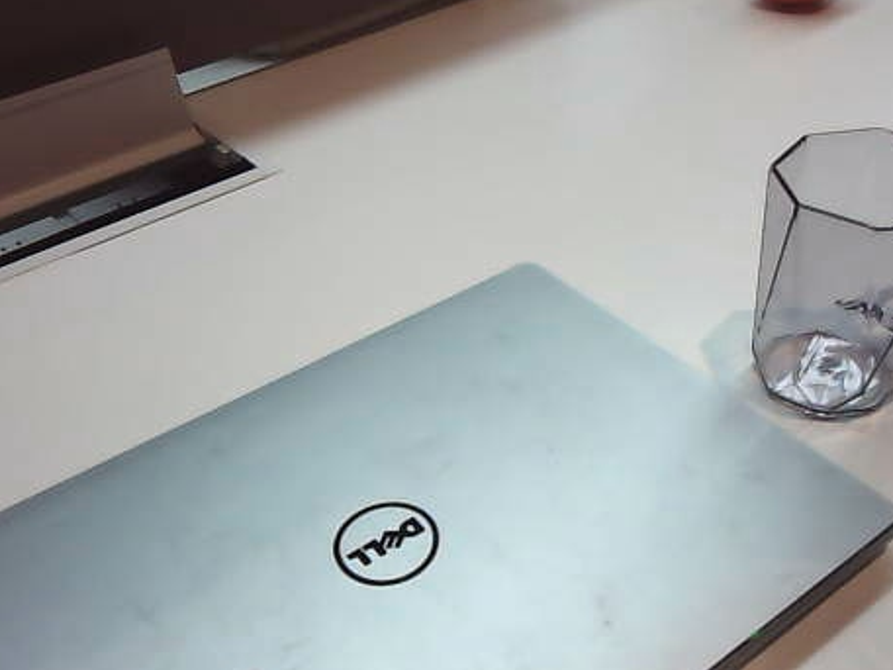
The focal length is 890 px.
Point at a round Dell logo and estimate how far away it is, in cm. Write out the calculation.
Pixel: (386, 541)
Endpoints: (335, 543), (437, 543)
Size in the image = 437 - 335 = 102 px
True size ≈ 3.9 cm
Depth = focal length * true size / size in the image = 890 * 3.9 / 102 = 34.0 cm
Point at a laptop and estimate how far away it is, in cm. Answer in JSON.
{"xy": [496, 535], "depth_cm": 33.7}
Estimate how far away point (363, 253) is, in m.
0.517
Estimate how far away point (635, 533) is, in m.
0.334
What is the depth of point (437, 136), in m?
0.617
